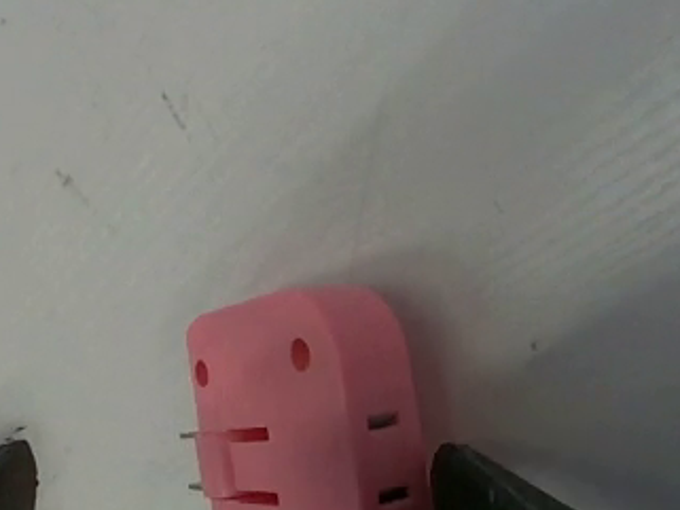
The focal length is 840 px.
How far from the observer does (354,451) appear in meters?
0.14

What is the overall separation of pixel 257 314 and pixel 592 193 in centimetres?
6.2

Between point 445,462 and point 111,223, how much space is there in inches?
4.34

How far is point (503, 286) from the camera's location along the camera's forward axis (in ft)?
0.51

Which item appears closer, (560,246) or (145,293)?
(560,246)

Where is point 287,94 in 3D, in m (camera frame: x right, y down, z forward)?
(-0.011, -0.033, 0.178)

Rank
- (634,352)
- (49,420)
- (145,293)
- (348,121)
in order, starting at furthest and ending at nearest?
(49,420) → (145,293) → (348,121) → (634,352)

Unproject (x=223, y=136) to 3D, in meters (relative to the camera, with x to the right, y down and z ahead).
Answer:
(-0.026, -0.026, 0.187)

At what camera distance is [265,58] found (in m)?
0.18

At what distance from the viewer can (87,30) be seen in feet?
0.68

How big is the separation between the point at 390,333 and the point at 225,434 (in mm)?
41

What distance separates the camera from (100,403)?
0.21m

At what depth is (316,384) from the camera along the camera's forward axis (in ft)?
0.48

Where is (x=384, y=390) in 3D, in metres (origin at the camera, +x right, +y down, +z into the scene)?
(0.008, 0.024, 0.146)

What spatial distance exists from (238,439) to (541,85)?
8.5cm

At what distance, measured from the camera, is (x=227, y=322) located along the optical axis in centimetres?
16.3

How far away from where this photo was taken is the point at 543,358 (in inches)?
5.99

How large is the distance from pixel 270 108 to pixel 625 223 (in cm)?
7.5

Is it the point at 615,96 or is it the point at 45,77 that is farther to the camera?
the point at 45,77

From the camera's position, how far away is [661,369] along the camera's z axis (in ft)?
0.47

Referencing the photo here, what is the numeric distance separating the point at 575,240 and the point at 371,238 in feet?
0.13

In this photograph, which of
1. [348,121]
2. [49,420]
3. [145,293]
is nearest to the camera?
[348,121]
